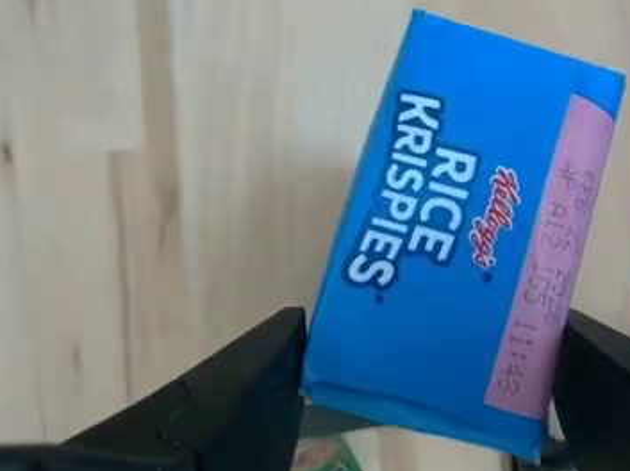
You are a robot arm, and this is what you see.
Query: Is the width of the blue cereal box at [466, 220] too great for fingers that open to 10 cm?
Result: Nope
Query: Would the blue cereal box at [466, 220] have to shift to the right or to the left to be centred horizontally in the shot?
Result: Left
